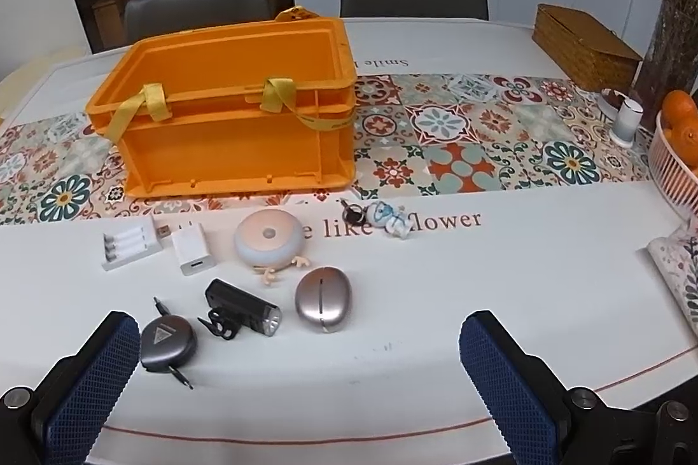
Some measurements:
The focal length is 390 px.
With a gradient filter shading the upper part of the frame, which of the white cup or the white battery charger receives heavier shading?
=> the white cup
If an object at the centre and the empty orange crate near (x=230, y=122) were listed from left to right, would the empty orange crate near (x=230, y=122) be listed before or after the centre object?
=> before
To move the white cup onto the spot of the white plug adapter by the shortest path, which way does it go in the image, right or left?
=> left
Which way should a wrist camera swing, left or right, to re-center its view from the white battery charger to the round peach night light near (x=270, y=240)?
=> right
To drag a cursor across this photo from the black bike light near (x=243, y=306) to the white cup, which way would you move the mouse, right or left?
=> right
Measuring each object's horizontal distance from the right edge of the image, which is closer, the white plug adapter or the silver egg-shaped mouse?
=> the silver egg-shaped mouse
